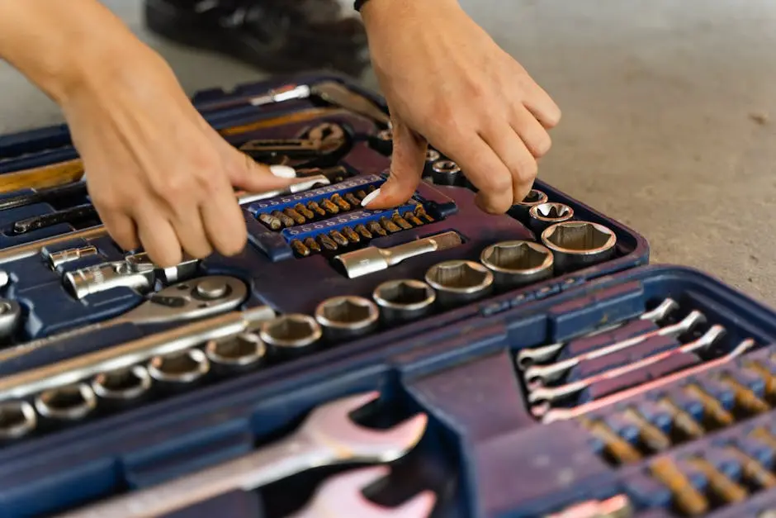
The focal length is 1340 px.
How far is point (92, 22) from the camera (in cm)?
60.1
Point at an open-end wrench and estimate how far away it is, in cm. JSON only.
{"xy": [568, 363], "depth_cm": 63.5}
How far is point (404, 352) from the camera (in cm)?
62.0
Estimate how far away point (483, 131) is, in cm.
67.2
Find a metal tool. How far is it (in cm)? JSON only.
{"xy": [622, 370], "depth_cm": 63.0}
